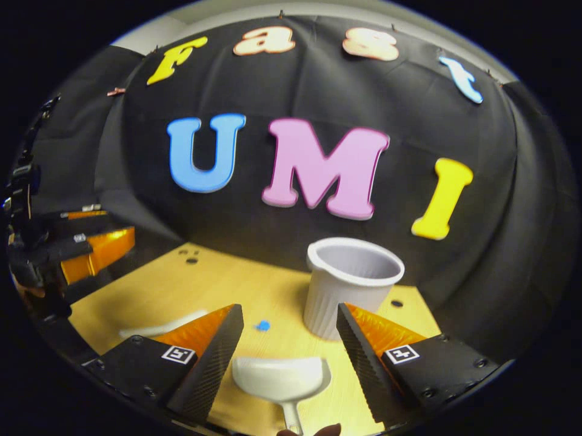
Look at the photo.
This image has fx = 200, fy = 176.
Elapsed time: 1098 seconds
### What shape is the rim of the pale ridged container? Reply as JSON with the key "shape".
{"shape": "round"}

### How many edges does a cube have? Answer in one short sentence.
A cube has twelve edges.

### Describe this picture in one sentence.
A gripper with orange and black fingers faces a wooden tabletop holding a pale ridged cup and a white scoop-like object, with colourful letters on a black cloth behind.

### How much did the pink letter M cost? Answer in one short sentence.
The photo doesn't show what the letter cost, so I can't tell.

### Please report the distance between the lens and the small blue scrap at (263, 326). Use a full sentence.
From the lens, the small blue scrap at (263, 326) is about 41.4 centimeters away.

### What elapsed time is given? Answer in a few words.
1098 seconds

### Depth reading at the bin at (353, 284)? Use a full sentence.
Looking through the camera, the bin at (353, 284) is about 31.4 centimeters away.

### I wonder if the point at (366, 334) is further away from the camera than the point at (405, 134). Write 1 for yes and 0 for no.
0

